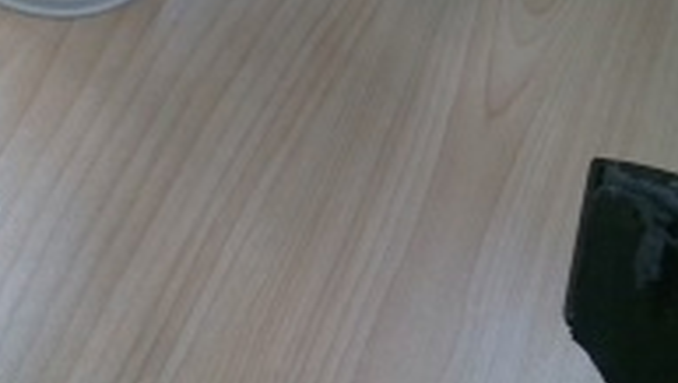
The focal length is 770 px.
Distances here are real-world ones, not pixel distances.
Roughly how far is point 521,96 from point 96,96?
132mm

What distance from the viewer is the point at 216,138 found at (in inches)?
8.25

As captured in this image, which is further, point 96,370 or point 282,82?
point 282,82

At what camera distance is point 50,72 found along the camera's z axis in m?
0.200

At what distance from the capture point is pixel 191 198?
20.0 cm

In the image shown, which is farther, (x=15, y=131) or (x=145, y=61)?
(x=145, y=61)

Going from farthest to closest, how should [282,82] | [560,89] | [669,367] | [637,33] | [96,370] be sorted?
[637,33], [560,89], [282,82], [96,370], [669,367]

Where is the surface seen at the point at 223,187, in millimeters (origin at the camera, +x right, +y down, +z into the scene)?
(-32, -1, 205)

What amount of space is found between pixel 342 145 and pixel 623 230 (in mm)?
146

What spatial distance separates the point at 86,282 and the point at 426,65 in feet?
0.408

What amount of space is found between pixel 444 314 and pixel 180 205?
0.252ft

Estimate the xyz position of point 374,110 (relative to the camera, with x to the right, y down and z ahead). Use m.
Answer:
(0.009, -0.024, 0.231)

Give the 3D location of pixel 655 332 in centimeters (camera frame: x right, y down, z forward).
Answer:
(2.8, 1.3, 7.6)

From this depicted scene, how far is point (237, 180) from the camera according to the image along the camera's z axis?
8.15 inches

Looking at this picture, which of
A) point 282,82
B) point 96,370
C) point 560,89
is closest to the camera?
point 96,370

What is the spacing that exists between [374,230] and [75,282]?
8.3 cm

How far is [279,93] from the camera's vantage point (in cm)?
22.2

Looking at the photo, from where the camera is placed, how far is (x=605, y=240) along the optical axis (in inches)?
3.26

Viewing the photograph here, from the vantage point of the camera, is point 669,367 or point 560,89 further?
point 560,89

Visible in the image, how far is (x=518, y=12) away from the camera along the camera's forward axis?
0.870 ft

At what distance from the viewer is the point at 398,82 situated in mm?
238

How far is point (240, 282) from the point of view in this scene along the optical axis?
197 mm

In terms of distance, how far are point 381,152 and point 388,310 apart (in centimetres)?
4.7
